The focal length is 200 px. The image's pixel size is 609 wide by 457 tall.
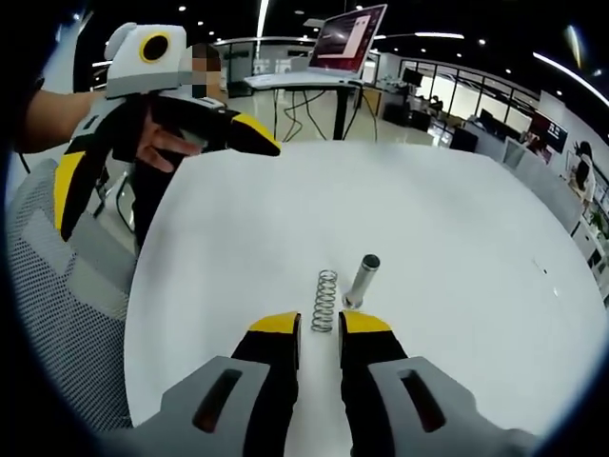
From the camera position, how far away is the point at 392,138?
10.071ft

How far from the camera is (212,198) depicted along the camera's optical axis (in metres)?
0.251

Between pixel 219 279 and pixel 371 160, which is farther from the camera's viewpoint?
pixel 371 160

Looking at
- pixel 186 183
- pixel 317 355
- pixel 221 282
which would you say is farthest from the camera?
pixel 186 183

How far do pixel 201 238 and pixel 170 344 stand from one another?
0.391 ft

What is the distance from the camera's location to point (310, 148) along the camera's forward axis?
1.325 ft

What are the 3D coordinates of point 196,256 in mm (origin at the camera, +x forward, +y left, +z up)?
(178, 118, -32)

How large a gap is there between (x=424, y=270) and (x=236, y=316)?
183 millimetres

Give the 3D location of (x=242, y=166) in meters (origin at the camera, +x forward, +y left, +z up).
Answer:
(0.325, 0.123, 0.102)

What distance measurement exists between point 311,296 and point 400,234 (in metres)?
0.130

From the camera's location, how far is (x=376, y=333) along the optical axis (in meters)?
0.077

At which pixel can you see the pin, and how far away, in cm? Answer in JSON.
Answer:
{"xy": [362, 280], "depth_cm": 12.5}

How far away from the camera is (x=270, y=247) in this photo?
196mm

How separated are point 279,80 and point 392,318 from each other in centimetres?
46.3

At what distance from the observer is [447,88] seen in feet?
11.043

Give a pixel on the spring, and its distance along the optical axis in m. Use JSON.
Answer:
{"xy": [324, 301], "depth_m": 0.156}

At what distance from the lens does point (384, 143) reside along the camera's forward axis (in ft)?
1.584

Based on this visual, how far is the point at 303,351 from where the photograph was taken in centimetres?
12.3

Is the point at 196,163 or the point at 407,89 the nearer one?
the point at 196,163
